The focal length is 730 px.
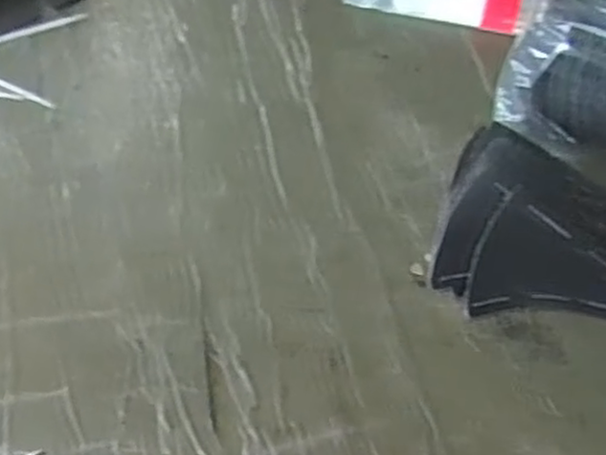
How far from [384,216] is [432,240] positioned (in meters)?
0.036

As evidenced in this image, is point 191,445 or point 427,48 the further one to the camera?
point 427,48

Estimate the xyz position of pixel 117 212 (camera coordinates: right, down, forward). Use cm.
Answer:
(-13.0, -1.1, 49.8)

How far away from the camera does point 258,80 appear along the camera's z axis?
1.889 ft

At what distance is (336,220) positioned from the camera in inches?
20.08

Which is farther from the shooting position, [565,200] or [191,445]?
[565,200]

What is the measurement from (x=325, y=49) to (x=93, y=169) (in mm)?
215

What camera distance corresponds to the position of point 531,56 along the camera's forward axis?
52.4cm

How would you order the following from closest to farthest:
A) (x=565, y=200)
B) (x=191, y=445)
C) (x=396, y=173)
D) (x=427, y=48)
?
(x=191, y=445), (x=565, y=200), (x=396, y=173), (x=427, y=48)

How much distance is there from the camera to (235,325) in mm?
459

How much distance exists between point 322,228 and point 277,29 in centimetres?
19.7

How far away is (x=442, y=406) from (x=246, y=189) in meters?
0.197

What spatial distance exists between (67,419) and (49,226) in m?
0.137

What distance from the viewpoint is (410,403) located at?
440 mm

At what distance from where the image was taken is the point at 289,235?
50.1 centimetres

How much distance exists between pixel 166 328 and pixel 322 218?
0.133m

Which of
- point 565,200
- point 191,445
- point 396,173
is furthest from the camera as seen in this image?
point 396,173

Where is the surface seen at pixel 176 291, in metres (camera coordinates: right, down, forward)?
(-0.083, 0.042, 0.469)

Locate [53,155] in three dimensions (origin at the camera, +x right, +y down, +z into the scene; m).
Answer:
(-0.183, -0.052, 0.518)

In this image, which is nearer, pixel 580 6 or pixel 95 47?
pixel 580 6

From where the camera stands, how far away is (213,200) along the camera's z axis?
1.678ft

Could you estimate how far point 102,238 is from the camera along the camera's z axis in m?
0.486

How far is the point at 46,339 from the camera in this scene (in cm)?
44.1
